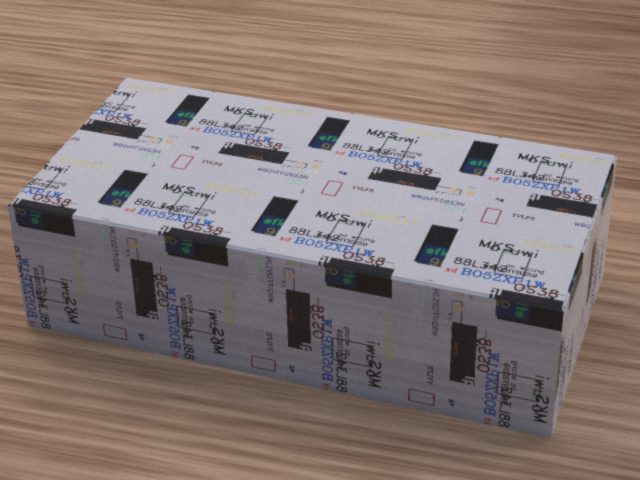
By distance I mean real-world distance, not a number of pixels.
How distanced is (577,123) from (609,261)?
95 millimetres

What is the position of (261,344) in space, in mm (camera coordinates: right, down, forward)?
(-18, 33, 459)

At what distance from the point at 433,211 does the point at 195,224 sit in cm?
7.3

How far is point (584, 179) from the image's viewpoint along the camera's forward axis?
467 millimetres

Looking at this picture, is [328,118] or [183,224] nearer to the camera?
[183,224]

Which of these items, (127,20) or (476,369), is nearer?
(476,369)

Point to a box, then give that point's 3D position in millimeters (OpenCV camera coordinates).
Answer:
[322,249], at (1, 3, 438)

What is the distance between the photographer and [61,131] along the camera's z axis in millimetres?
594

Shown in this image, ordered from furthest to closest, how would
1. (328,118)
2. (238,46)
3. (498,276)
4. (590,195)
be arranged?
1. (238,46)
2. (328,118)
3. (590,195)
4. (498,276)

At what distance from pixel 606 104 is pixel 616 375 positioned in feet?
0.565

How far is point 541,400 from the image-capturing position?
43.3 centimetres

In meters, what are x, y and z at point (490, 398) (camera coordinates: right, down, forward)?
(0.051, 0.047, 0.440)

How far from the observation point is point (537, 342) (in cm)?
42.2

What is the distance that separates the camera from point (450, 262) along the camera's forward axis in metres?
0.432

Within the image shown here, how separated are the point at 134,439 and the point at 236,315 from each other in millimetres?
49

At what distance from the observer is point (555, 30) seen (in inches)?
25.93

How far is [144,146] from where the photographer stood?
488 mm

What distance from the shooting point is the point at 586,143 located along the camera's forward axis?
0.579 meters
